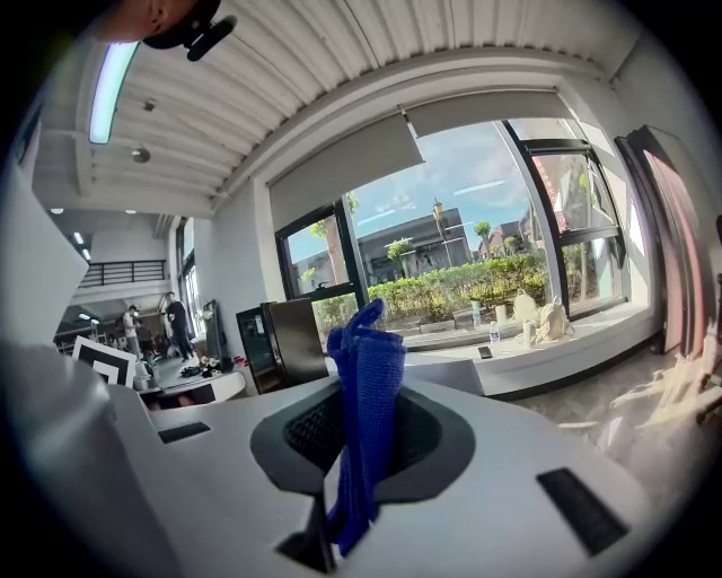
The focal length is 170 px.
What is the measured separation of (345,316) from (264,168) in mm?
1969

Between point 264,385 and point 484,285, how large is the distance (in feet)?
6.006

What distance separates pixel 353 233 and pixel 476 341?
1.431m

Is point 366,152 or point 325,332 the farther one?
point 325,332

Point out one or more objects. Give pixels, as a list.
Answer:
- blue cloth (368, 373)

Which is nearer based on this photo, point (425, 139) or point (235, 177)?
point (425, 139)

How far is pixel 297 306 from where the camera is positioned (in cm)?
110.2

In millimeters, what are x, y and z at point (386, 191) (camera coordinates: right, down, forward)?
(188, -890, 1402)

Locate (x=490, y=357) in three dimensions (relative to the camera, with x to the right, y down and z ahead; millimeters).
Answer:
(846, 455, 962)

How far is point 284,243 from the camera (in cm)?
191.8

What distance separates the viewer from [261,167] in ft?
5.246

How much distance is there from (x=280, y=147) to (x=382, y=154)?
1169 millimetres

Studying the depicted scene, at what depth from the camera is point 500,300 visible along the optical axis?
120.2cm

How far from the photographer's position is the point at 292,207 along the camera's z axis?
172.1 centimetres

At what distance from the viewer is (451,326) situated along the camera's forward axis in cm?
136.7

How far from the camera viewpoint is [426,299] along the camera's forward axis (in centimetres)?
141.9

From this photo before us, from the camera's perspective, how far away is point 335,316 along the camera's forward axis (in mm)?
1774

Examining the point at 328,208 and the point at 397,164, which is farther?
the point at 328,208
